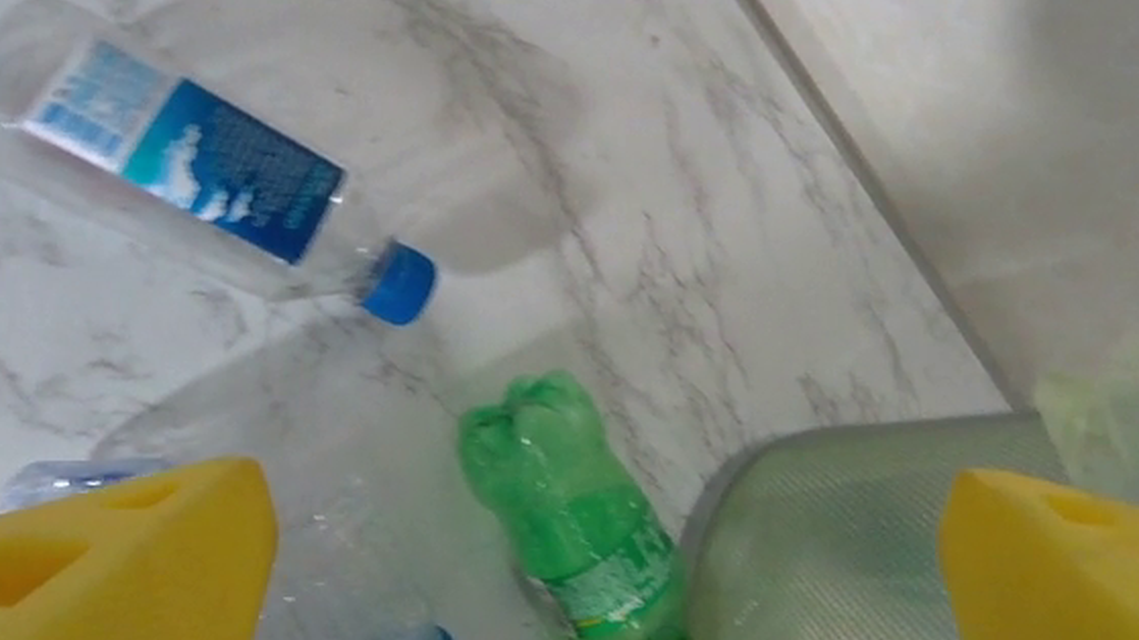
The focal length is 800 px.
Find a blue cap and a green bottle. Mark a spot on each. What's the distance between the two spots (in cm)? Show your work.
Blue cap: at (404, 274), depth ≈ 30.7 cm
Green bottle: at (585, 532), depth ≈ 32.0 cm
Offset across the image ≈ 12.6 cm
Depth offset = 32.0 - 30.7 = 1.3 cm
Total distance = √(offset across the image² + depth offset²) = √(12.6² + 1.3²) = 12.7 cm
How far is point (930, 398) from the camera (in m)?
0.594
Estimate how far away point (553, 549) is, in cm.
32.0
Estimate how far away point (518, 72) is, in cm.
41.6
